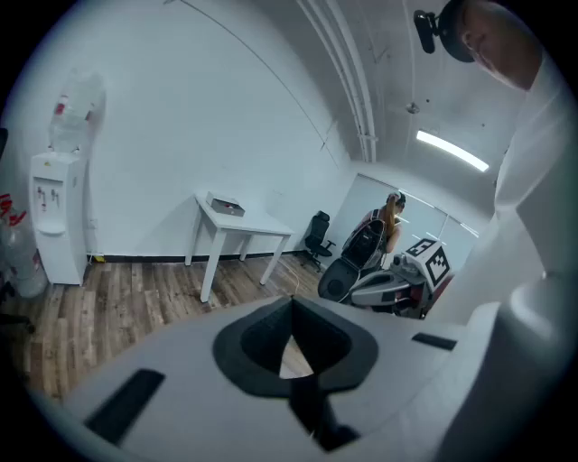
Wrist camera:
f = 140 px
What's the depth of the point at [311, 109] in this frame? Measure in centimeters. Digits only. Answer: 133
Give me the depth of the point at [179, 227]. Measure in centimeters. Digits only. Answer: 99
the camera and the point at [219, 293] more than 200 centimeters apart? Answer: No
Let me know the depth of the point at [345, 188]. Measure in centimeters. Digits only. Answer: 291
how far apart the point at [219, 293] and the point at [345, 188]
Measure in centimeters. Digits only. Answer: 305
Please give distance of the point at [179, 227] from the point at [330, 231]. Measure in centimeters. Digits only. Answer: 283
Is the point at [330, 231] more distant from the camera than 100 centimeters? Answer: Yes
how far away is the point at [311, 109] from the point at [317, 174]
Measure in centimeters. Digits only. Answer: 100
